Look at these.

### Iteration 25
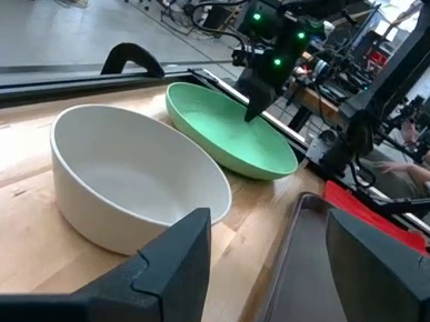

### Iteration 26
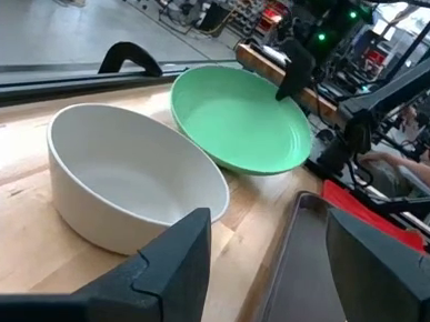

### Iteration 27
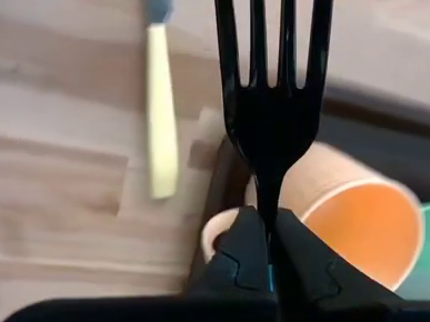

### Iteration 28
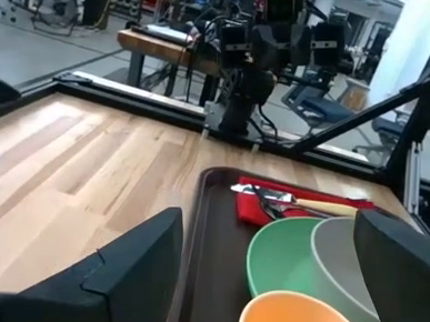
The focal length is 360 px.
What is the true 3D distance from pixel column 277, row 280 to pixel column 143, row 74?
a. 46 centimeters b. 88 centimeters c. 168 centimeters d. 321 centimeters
c
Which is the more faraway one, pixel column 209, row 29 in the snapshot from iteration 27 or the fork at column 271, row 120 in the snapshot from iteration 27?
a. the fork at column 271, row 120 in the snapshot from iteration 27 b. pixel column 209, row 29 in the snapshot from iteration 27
b
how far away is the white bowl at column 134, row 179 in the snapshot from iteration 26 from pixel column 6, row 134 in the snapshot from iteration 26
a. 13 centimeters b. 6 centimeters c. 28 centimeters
a
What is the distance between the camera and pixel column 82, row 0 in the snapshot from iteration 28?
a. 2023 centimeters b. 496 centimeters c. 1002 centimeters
b
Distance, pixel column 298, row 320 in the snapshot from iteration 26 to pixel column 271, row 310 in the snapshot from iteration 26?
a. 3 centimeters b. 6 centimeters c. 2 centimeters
a
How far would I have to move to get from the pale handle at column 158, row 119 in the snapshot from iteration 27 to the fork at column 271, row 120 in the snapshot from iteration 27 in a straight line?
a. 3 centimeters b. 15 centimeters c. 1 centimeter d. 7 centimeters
b
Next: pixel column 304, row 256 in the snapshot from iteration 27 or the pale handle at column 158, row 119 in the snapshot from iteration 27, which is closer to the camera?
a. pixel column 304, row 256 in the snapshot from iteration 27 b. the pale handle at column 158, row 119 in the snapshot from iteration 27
a
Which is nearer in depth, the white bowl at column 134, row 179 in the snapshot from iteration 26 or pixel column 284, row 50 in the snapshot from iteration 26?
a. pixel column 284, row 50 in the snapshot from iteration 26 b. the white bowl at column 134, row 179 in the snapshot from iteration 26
b
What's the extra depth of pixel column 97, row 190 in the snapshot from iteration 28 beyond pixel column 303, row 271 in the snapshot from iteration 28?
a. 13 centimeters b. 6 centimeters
b
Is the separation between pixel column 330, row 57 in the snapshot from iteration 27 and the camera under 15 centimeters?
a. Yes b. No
b
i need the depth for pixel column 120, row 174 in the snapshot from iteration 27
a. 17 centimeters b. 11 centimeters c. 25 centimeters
c
